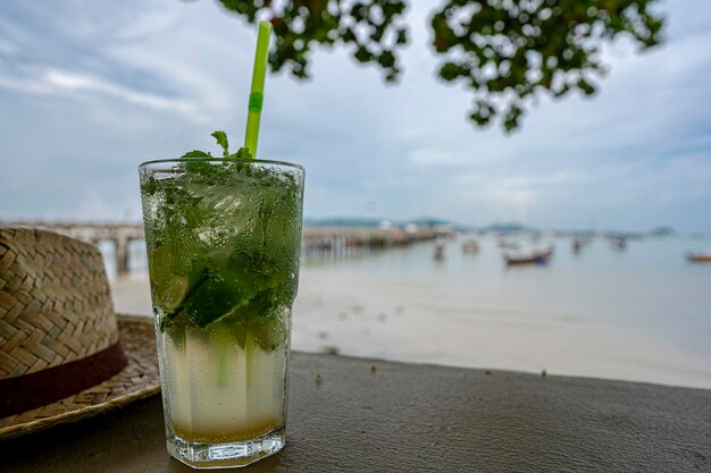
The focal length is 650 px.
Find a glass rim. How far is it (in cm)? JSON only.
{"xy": [223, 160], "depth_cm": 32.5}
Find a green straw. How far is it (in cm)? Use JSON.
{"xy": [258, 87], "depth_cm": 34.2}
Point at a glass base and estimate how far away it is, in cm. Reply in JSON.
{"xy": [226, 450], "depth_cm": 32.6}
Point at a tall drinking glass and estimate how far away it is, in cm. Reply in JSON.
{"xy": [223, 302], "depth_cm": 32.7}
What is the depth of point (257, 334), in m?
0.337
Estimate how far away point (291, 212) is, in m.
0.350
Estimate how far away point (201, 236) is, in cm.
33.0
